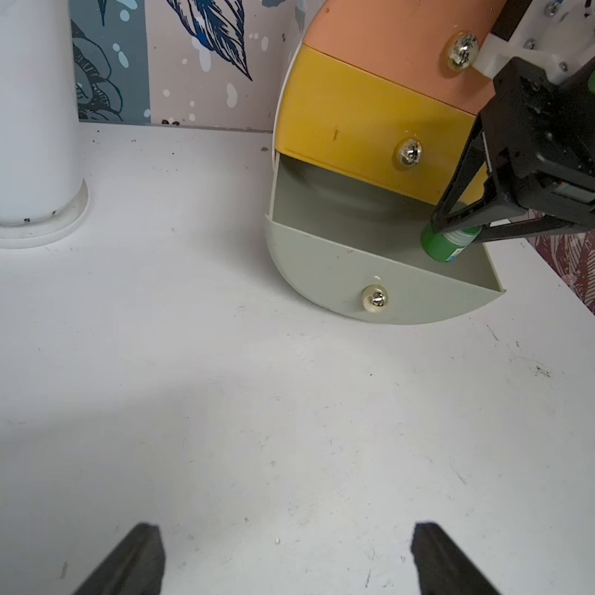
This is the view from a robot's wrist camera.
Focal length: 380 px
### To grab the round metal knob at x=465, y=43, do I steer left or right?
(a) left
(b) right
(b) right

### Range to the round metal knob at x=465, y=43?
(a) 0.503 m
(b) 0.270 m
(b) 0.270 m

